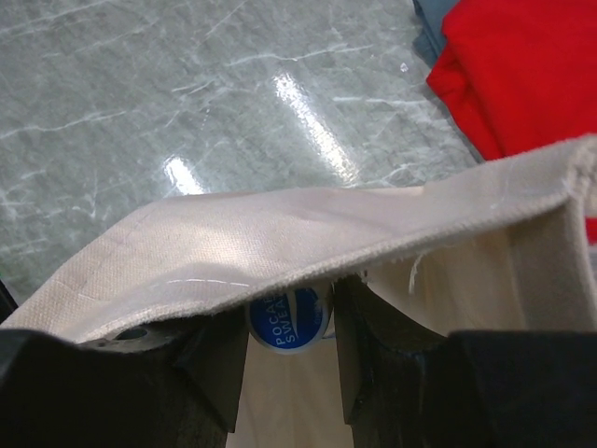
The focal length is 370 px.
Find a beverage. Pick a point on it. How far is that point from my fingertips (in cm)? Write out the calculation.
Where the fingertips would meet: at (292, 267), depth ≈ 14.9 cm
Beverage: at (287, 323), depth ≈ 12.3 cm
Forward = object depth − fingertip depth = 12.3 − 14.9 = -2.6 cm
Right of the fingertips ≈ -0.1 cm
Down from the fingertips ≈ 1.6 cm
Total distance = √(forward² + right² + down²) = √((-2.6)² + (-0.1)² + 1.6²) = 3.1 cm
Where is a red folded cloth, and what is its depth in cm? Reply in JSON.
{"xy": [522, 75], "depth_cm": 26.3}
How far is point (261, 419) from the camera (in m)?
0.33
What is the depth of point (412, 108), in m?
0.32
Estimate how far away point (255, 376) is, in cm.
32.5
